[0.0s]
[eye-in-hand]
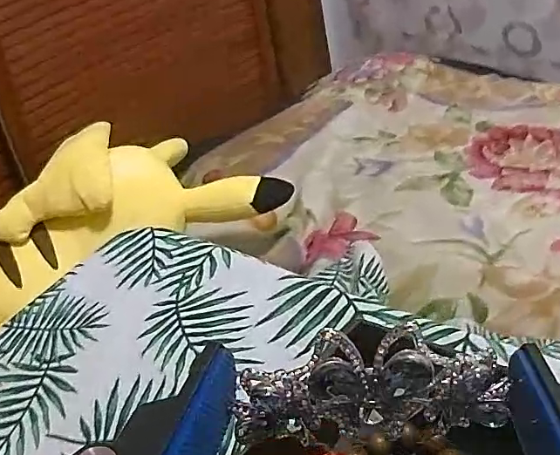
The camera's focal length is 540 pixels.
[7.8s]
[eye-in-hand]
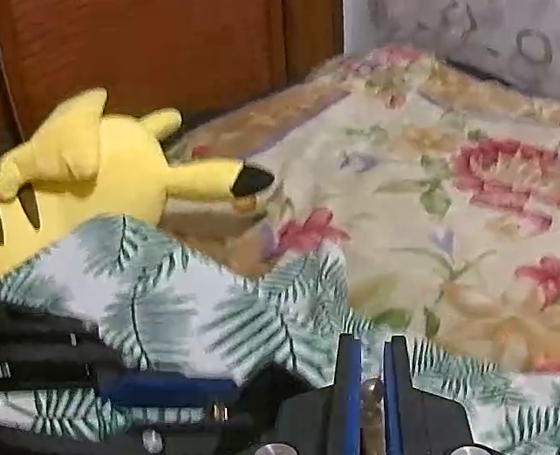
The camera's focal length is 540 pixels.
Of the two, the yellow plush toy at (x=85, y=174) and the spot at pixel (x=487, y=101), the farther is the spot at pixel (x=487, y=101).
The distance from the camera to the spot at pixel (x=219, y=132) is 109.1 centimetres.
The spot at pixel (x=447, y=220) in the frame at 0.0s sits 84.4 centimetres from the camera.
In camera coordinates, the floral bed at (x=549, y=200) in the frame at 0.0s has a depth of 83.2 centimetres.
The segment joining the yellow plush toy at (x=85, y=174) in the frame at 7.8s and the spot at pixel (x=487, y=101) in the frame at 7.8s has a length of 96.7 centimetres.
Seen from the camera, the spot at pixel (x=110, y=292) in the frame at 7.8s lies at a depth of 41.7 centimetres.
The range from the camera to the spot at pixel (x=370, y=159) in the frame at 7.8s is 107.2 centimetres.
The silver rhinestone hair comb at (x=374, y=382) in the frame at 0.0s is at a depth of 12.4 centimetres.
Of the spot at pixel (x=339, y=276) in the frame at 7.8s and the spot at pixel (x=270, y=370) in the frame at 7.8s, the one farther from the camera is the spot at pixel (x=339, y=276) in the frame at 7.8s.
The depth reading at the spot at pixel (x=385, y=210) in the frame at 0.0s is 90.2 centimetres.
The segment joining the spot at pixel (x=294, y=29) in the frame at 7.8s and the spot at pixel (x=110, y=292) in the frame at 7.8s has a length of 114.6 centimetres.
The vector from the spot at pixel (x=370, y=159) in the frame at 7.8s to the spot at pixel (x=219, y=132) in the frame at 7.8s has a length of 31.3 centimetres.
